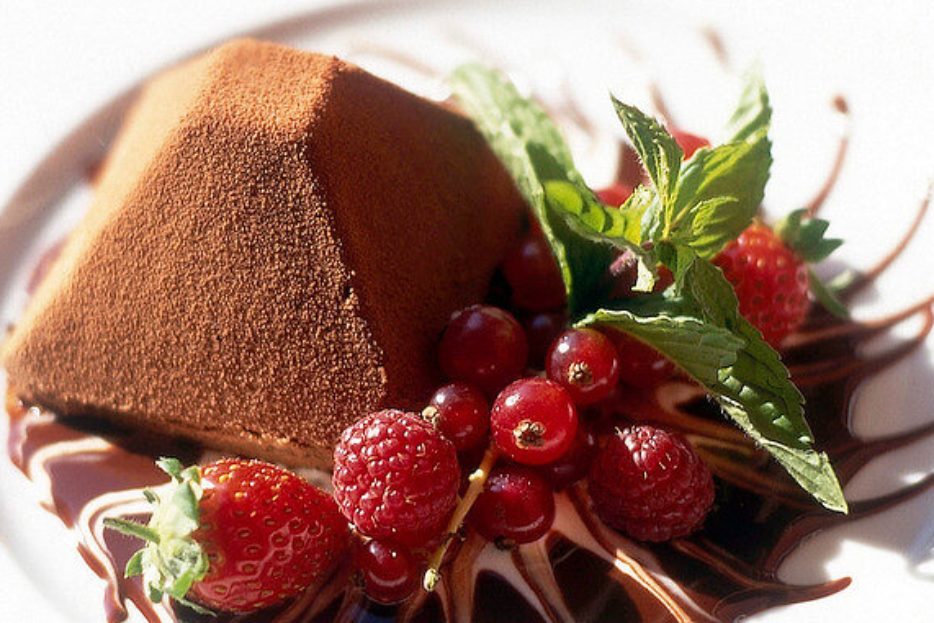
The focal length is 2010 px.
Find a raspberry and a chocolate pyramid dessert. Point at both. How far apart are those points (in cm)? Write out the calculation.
Raspberry: pixel (396, 478), depth ≈ 31.4 cm
Chocolate pyramid dessert: pixel (264, 257), depth ≈ 34.5 cm
Offset in the image plane ≈ 4.3 cm
Depth offset = 34.5 − 31.4 = 3.1 cm
Straight-line distance = √(offset in the image plane² + depth offset²) = √(4.3² + 3.1²) = 5.3 cm
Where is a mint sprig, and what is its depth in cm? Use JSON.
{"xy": [671, 246], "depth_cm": 32.6}
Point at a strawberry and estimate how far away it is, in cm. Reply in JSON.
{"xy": [234, 535], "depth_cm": 30.9}
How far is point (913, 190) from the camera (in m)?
0.371
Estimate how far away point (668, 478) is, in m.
0.320
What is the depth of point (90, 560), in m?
0.335
